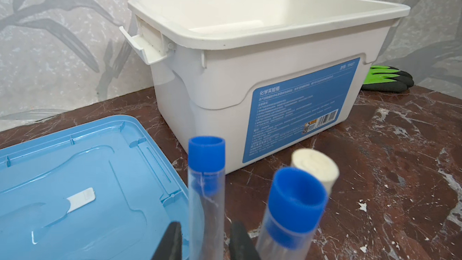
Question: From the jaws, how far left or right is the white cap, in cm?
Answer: 3.8 right

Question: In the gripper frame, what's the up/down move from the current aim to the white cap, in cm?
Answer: 3.4 up

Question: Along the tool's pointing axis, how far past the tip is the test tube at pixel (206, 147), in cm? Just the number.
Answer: 1.0

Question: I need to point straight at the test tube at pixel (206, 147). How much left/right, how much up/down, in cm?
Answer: 0.1 right; 3.3 up

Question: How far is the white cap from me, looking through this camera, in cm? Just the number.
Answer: 8.3

